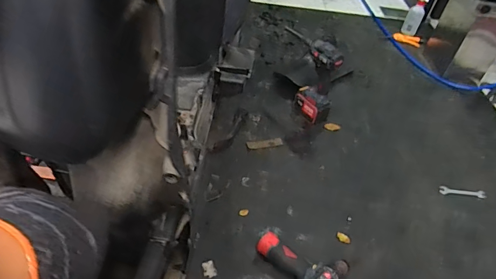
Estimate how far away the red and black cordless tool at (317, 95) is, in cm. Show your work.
Edge pixels: (299, 33), (313, 123)
Real span across the line of sight ~ 31.0 cm
Apparent span = sqrt((313 - 299)**2 + (123 - 33)**2) = 91 px
Focal length ~ 390 px
Distance from the camera = focal length * real span / apparent span = 390 * 31.0 / 91 = 132.9 cm
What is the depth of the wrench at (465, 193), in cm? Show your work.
Edge pixels: (438, 189), (486, 195)
Real span across the line of sight ~ 14.4 cm
Apparent span = sqrt((486 - 438)**2 + (195 - 189)**2) = 48 px
Distance from the camera = focal length * real span / apparent span = 390 * 14.4 / 48 = 117.0 cm
